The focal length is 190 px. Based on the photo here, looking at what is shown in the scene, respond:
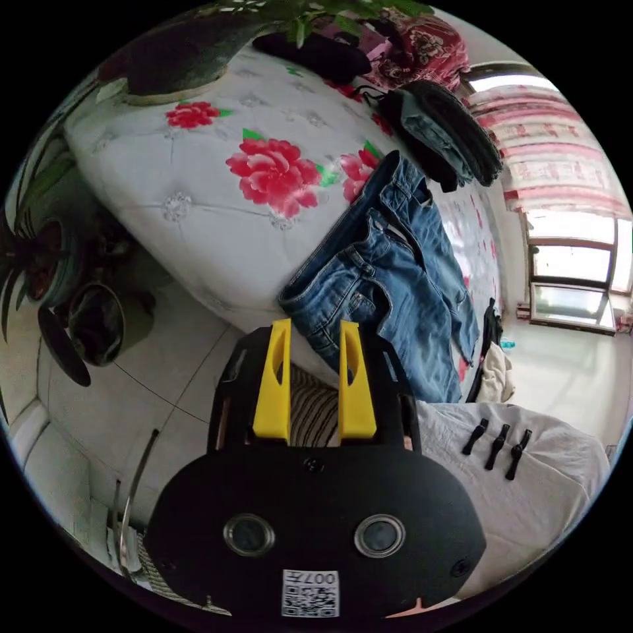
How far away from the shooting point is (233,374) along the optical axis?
80 millimetres

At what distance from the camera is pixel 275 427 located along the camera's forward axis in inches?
2.43

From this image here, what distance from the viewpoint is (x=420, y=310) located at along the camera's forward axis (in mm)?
356

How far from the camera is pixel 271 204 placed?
190 millimetres

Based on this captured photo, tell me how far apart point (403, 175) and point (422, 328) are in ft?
1.057

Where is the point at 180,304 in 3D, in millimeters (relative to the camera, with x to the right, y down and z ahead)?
(-687, -86, 772)

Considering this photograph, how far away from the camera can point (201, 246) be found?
160 mm

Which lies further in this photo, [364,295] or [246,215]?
[364,295]

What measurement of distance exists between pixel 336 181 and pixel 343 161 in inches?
2.17

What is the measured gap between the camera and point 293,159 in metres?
0.199

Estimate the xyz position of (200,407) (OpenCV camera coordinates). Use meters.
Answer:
(-0.655, 0.469, 0.834)

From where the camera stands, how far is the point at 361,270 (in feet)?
0.787

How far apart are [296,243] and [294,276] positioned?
0.041m

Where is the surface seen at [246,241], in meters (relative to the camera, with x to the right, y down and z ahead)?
(-0.078, -0.087, 0.181)

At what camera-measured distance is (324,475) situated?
4.4 cm

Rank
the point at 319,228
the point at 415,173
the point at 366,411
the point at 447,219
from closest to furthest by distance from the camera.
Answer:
1. the point at 366,411
2. the point at 319,228
3. the point at 415,173
4. the point at 447,219

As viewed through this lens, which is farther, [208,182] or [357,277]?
[357,277]

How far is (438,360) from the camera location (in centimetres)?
44.7

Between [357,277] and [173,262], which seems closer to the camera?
[173,262]

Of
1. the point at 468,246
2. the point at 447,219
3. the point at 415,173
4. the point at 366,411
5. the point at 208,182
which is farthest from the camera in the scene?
the point at 468,246

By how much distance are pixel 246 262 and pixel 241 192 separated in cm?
8.6

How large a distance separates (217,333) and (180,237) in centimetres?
84.0

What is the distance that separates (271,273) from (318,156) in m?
0.208
